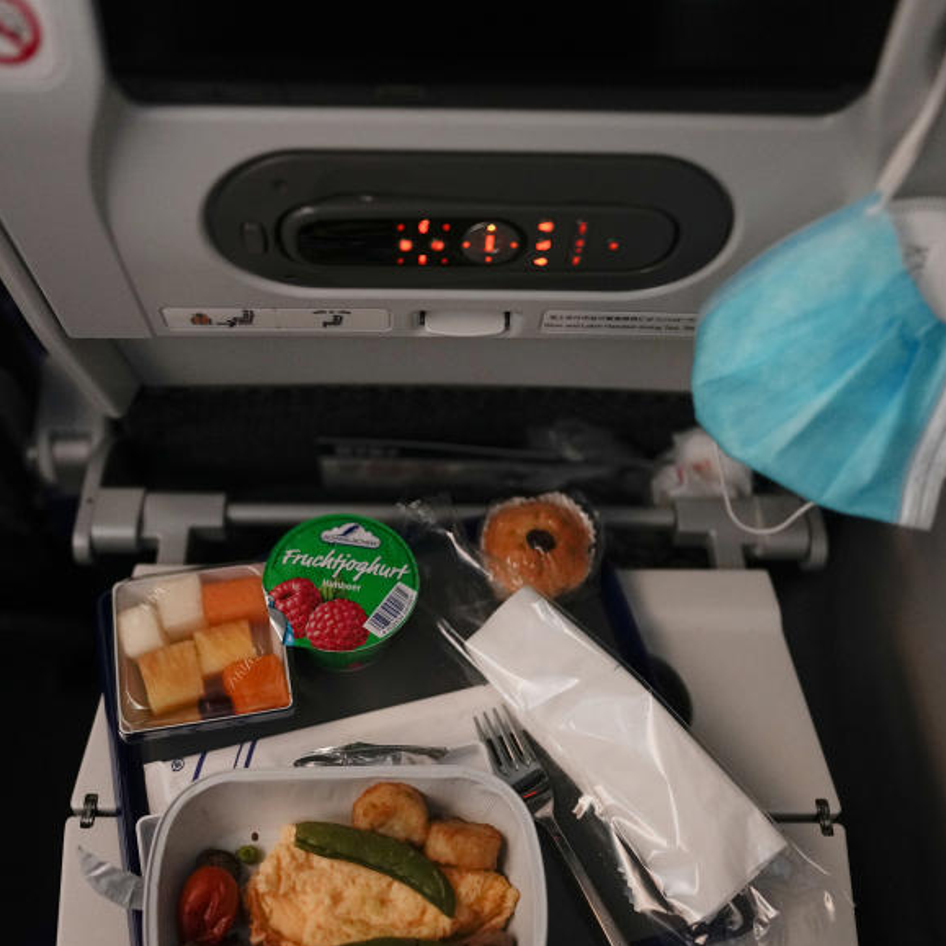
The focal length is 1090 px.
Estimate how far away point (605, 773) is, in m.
0.554
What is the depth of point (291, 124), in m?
0.461
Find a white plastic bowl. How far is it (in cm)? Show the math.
Location: (329, 799)
Endpoints: (149, 874), (541, 865)
Span in pixels = √((541 - 149)² + (874 - 865)²) = 392 px
Actual span ≈ 18.9 cm
Distance from the camera = focal length × actual span / span in pixels = 1090 × 18.9 / 392 = 52.6 cm
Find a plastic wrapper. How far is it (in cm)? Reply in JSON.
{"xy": [636, 776], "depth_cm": 55.0}
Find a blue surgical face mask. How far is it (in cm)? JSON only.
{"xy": [853, 347], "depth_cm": 46.0}
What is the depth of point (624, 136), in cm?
47.1
